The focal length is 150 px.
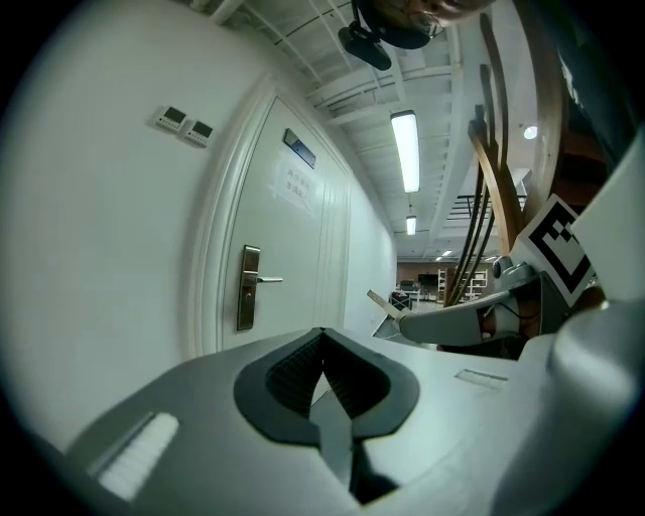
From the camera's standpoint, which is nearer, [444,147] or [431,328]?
[431,328]

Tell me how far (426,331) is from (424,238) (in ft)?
14.368

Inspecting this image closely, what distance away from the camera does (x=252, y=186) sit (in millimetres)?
555

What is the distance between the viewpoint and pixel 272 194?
0.645 meters

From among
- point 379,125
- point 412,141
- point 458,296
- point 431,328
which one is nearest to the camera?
point 431,328

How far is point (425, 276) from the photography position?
3854 millimetres

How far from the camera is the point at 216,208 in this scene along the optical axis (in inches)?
16.98

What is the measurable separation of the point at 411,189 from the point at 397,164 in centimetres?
39.7

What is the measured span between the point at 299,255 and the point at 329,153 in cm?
86.1

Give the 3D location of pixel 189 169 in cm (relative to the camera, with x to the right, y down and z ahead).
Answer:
(-40.9, -27.0, 34.6)

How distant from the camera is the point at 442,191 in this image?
6.214ft

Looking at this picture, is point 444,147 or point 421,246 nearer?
point 444,147

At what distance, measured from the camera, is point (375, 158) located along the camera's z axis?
1.698m

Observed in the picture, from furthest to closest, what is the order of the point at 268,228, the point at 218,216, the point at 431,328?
the point at 268,228 → the point at 218,216 → the point at 431,328

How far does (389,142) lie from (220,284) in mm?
2001

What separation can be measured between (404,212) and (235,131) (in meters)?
3.377

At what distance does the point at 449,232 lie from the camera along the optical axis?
10.152 ft

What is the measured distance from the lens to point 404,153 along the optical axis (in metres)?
1.168

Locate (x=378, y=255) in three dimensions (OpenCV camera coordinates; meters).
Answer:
(0.914, -0.019, 2.387)

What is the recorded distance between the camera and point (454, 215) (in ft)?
8.625

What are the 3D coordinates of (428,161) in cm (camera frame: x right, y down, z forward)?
(136.9, -122.1, 153.5)

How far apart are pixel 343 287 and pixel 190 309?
1037mm

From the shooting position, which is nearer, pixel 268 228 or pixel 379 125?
pixel 268 228
